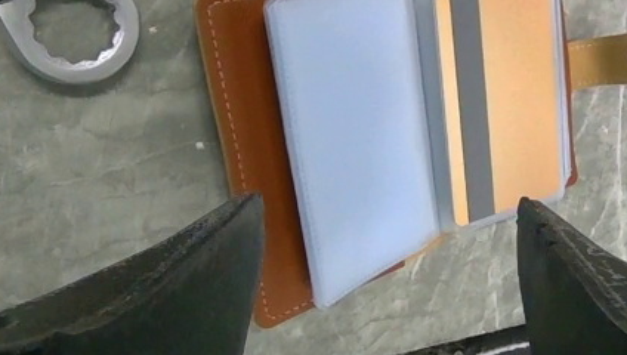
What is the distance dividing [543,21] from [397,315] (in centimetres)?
12.6

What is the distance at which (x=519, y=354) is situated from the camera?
28.3cm

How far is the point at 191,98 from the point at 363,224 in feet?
0.21

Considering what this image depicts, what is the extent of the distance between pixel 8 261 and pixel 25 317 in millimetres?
103

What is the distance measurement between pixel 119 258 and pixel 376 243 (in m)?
0.08

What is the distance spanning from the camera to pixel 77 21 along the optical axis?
0.17 m

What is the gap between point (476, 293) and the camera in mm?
265

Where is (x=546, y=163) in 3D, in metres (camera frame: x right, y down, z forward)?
(0.093, -0.005, 0.246)

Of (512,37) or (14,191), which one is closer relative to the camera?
(14,191)

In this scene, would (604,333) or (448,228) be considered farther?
(448,228)

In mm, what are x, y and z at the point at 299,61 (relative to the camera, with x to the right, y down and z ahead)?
(-4, -33, 182)

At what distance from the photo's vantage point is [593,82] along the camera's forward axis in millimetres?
262

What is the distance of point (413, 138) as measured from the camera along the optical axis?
21.7 centimetres

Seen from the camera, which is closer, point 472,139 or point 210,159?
point 210,159

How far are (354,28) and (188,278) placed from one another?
0.11 metres

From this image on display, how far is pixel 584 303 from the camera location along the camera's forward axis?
0.287 ft

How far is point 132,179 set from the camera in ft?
0.63

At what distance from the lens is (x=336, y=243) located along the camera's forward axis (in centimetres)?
20.0

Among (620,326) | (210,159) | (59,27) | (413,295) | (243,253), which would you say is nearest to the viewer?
(620,326)

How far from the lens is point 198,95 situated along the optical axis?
0.20 m

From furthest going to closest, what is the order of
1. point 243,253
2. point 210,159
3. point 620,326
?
point 210,159, point 243,253, point 620,326

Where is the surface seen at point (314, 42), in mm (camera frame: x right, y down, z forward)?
(1, -39, 184)

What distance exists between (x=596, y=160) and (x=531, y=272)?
18.7cm
